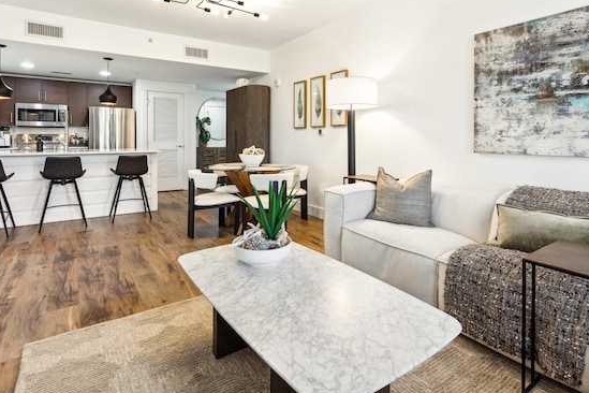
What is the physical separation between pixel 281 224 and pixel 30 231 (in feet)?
12.7

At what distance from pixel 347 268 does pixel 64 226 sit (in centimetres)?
415

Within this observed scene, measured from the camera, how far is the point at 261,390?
62.8 inches

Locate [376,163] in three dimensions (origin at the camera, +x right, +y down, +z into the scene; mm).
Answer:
(917, -369, 3982)

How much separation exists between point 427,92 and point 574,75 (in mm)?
1206

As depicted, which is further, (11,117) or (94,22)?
(11,117)

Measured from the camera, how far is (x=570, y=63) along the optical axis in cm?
228

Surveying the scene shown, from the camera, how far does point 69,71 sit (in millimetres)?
6383

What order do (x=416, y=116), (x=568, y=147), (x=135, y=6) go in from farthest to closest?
(x=135, y=6) → (x=416, y=116) → (x=568, y=147)

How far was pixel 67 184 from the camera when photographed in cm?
471

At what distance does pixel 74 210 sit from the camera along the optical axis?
482 cm

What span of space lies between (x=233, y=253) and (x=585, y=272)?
155 centimetres

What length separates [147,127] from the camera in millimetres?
7223

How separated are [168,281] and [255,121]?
369cm

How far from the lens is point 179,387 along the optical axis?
1619 mm

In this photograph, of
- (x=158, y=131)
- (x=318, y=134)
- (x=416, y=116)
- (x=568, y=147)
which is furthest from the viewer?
(x=158, y=131)

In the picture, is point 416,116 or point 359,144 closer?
point 416,116

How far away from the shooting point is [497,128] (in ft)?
8.96

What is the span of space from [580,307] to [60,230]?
4870mm

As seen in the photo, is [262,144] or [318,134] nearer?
[318,134]

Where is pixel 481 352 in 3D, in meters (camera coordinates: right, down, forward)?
(0.97, 0.81, 1.86)

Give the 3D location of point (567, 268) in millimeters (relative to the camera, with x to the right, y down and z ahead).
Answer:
(1017, 269, 1313)

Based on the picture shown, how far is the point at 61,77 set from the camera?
709 cm
